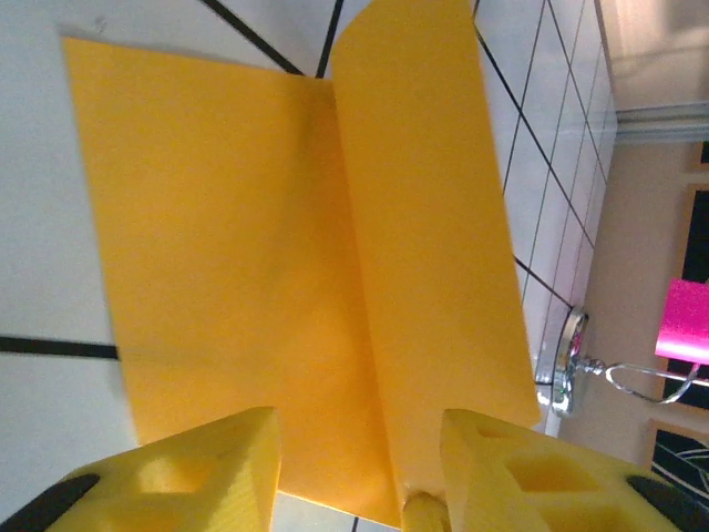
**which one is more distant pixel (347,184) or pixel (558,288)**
pixel (558,288)

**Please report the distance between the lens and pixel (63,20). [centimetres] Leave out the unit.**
9.6

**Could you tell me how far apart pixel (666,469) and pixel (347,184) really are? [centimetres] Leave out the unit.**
66.4

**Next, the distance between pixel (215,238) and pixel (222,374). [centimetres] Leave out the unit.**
4.4

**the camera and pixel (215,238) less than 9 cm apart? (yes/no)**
no

